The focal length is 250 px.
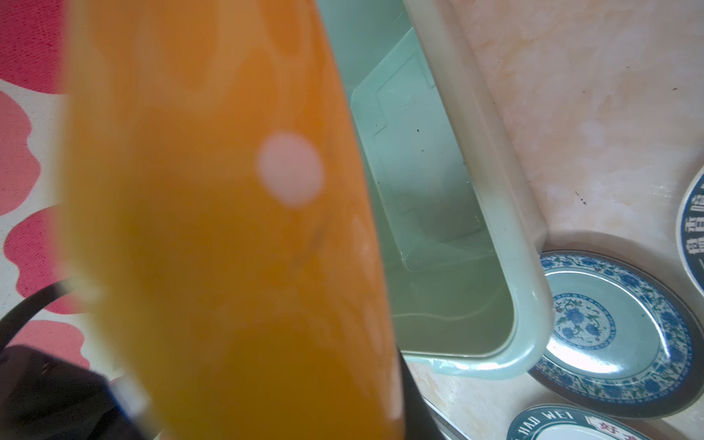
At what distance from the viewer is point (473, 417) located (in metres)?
0.352

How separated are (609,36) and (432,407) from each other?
49.1 cm

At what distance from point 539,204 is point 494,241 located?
0.188 meters

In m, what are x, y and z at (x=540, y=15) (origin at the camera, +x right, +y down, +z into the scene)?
(0.185, -0.183, 0.246)

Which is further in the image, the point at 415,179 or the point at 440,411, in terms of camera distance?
the point at 440,411

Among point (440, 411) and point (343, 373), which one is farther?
point (440, 411)

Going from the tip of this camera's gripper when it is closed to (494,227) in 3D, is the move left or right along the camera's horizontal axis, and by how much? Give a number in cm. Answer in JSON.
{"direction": "right", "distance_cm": 7.2}

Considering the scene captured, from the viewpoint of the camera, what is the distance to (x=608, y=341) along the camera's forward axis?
23.8 centimetres

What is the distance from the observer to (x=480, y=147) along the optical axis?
0.128m

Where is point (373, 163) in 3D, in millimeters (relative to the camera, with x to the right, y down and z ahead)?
(30, -73, 408)

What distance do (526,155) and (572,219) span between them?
0.244 feet

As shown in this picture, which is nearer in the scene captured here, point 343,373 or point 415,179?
point 343,373

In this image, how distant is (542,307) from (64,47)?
205 mm

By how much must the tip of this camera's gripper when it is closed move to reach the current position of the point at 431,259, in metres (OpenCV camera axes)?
(0.112, 0.016, 0.266)

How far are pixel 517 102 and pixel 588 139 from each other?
2.90 inches

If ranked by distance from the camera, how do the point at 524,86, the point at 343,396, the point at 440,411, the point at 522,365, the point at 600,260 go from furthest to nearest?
the point at 440,411
the point at 524,86
the point at 600,260
the point at 522,365
the point at 343,396

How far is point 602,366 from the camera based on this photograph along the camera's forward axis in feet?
0.796

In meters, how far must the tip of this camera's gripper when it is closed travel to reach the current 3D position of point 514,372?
0.090

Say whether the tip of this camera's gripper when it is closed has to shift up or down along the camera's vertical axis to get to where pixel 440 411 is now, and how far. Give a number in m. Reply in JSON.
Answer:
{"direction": "down", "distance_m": 0.248}

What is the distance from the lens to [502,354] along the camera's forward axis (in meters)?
0.127

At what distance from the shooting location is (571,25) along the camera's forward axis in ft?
0.759

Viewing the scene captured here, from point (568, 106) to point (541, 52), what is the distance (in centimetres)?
5.9

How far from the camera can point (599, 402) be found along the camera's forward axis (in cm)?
24.1

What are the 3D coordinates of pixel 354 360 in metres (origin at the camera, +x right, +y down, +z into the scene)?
(0.000, 0.044, 0.078)

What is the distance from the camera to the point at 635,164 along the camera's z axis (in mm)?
213

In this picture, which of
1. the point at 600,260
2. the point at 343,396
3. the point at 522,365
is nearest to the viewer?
the point at 343,396

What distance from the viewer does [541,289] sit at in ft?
0.388
